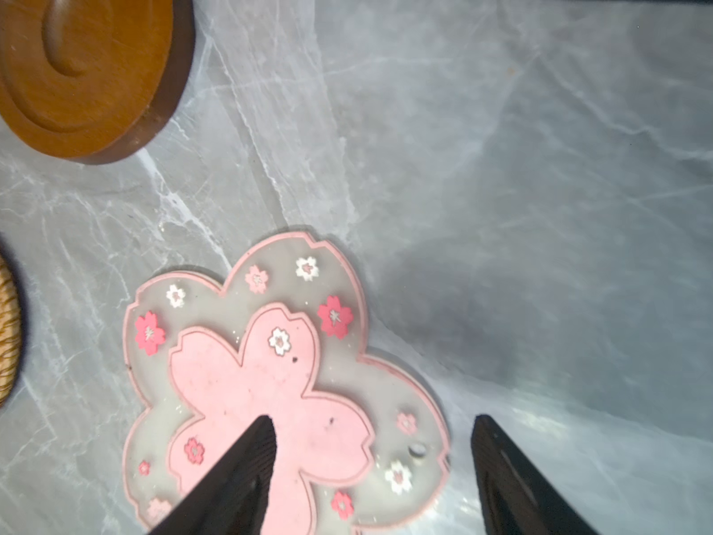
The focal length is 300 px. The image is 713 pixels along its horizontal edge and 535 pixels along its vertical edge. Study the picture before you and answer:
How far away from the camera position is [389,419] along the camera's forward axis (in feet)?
0.400

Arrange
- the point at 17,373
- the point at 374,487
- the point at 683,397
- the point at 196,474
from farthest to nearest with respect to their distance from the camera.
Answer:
the point at 17,373 → the point at 196,474 → the point at 374,487 → the point at 683,397

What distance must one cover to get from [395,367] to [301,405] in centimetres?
4.4

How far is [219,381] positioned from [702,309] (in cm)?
18.5

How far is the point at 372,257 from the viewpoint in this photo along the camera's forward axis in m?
0.120

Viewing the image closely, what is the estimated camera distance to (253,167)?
0.432ft

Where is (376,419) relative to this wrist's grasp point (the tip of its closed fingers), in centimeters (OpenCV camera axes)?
(0.2, 0.9, 2.8)

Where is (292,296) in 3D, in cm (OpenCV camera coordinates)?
(-2.7, 1.1, 13.0)

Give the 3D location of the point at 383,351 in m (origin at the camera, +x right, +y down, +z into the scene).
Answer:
(0.011, 0.031, 0.121)

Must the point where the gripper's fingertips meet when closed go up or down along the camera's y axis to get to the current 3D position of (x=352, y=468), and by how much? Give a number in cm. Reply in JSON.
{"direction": "down", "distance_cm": 2.9}

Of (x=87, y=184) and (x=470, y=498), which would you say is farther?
(x=87, y=184)

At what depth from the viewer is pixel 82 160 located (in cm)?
14.6

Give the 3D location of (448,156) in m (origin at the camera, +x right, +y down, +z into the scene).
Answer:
(0.035, -0.039, 0.111)

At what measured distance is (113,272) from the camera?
0.154 metres

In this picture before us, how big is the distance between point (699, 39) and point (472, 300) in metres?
0.106

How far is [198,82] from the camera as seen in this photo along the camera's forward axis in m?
0.137

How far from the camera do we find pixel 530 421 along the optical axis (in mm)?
108

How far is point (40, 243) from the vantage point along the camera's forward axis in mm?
165

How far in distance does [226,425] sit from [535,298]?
5.53 inches

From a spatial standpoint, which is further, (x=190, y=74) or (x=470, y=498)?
(x=190, y=74)

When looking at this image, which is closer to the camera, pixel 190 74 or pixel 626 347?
pixel 626 347

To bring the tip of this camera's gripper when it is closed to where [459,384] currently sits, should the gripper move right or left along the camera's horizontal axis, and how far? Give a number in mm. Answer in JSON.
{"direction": "right", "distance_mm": 34}

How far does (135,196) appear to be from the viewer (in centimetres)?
14.8

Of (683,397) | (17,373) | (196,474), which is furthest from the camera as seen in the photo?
(17,373)

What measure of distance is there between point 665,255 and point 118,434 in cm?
24.5

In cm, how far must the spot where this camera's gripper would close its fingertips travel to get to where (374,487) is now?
4.6

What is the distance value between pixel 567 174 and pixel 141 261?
0.185 metres
